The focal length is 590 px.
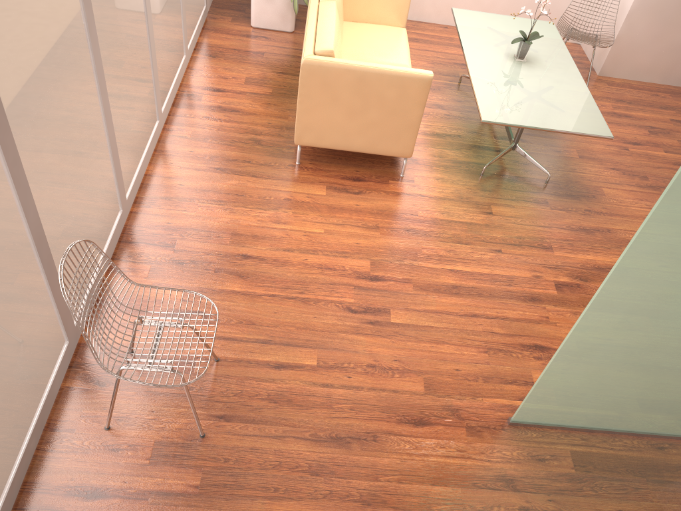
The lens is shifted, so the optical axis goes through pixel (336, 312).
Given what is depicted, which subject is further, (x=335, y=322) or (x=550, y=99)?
(x=550, y=99)

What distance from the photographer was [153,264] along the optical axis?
11.4 feet

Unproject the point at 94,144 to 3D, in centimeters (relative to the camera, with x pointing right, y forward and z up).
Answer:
(-124, 300, 86)

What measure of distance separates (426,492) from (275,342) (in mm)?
1120

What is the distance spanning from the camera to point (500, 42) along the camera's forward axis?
15.9ft

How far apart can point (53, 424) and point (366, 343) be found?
1.63m

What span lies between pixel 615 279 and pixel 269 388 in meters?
1.69

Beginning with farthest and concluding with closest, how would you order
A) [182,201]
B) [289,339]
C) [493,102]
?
[493,102] → [182,201] → [289,339]

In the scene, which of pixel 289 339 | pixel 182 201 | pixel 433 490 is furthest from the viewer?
pixel 182 201

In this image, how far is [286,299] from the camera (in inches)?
135

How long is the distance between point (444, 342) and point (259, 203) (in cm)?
158

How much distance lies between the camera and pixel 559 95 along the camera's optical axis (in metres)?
4.35

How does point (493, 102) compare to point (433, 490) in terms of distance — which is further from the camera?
point (493, 102)

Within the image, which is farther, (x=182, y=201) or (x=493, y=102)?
(x=493, y=102)

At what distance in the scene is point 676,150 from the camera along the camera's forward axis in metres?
5.16

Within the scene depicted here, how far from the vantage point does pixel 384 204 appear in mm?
4140

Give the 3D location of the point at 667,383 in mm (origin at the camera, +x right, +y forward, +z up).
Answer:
(1558, 2762, -334)

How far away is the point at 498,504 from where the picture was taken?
276cm

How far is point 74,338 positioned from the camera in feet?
9.75

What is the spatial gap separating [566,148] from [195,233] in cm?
322

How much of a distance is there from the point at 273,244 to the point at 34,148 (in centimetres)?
162

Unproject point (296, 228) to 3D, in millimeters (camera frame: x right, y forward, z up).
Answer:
(-262, 3856, 551)

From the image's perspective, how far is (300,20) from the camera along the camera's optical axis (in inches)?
234
